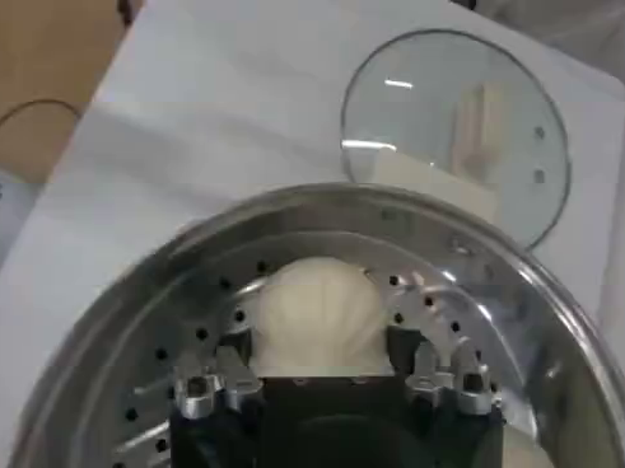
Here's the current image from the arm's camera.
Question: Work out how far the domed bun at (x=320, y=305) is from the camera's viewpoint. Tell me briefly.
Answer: 189 mm or so.

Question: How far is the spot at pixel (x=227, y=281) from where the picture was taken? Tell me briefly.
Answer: Depth: 256 mm.

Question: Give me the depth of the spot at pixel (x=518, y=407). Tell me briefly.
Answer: About 254 mm.

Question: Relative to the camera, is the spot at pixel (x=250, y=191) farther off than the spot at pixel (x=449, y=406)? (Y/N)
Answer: Y

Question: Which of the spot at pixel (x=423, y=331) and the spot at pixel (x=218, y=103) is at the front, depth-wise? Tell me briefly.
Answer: The spot at pixel (x=423, y=331), I think.

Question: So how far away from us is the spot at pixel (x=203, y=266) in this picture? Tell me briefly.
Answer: I'd say 247 mm.

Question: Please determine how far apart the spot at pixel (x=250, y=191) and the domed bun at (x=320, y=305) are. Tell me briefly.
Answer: They're about 260 mm apart.

